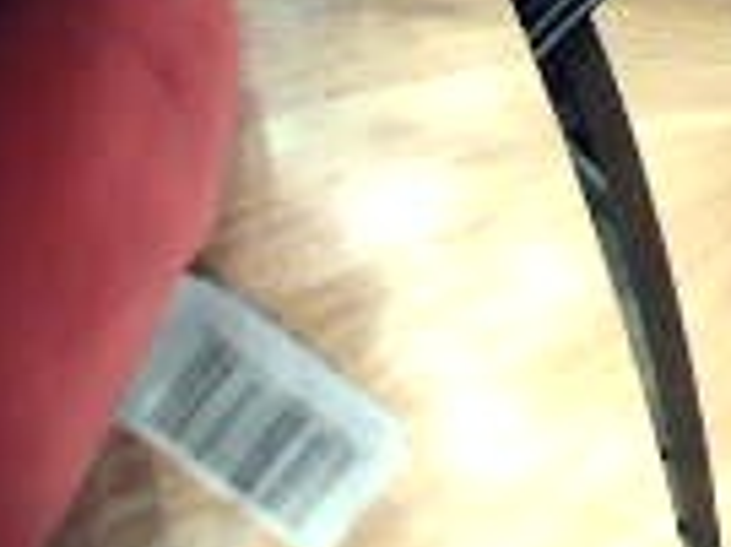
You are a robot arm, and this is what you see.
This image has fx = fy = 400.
Point column 484, row 121 has a depth from the camera of 0.070m.
A string stretched from point column 722, row 289 to point column 419, row 100 would measure 0.150m.
In camera coordinates, point column 690, row 430 has a depth of 0.127m.
